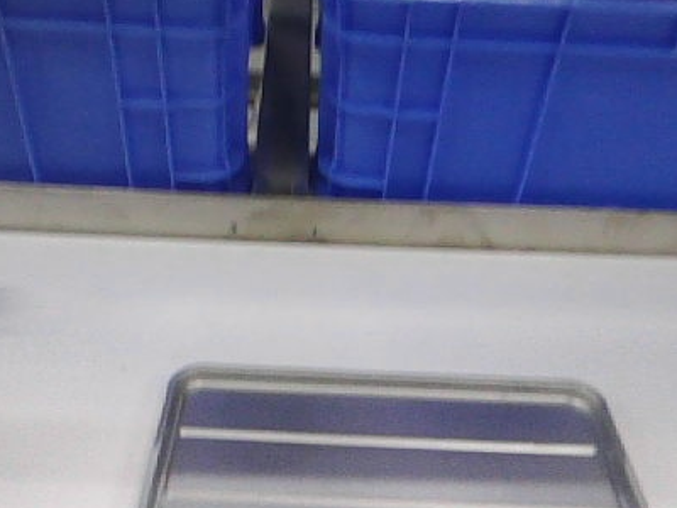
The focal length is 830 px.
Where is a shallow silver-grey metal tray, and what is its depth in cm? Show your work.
Location: (467, 485)
Edges: (151, 470), (638, 493)
Size in pixels = √((638 - 151)² + (493 - 470)²) = 488 px
Physical size ≈ 23.4 cm
Depth = focal length · physical size / size in pixels = 830 · 23.4 / 488 = 39.8 cm
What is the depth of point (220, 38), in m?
0.502
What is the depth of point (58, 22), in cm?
49.3
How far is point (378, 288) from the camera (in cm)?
54.7
